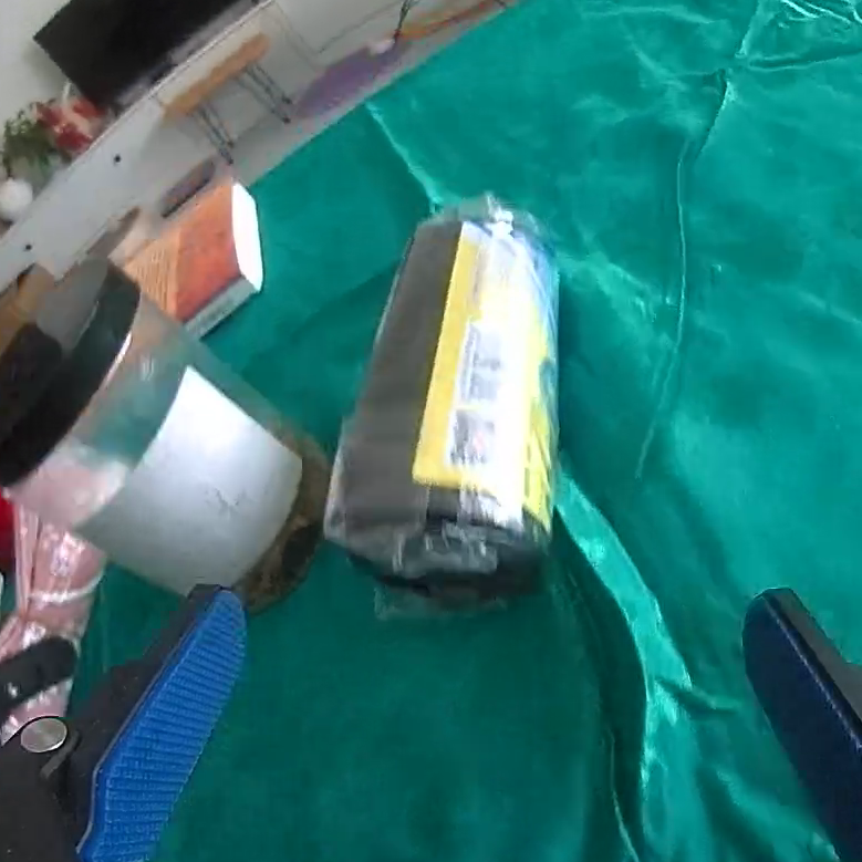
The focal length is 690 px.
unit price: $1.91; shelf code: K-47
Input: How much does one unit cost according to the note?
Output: One unit costs $1.91.
Input: Planning a pinch grasp on the wrapped black-and-yellow roll at (463, 426): how wide is it?
Output: 5.6 centimeters
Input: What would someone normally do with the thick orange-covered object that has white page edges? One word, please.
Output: Read
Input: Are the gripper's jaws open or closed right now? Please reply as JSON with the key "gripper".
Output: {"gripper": "open"}
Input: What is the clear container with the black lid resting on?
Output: a shiny green cloth
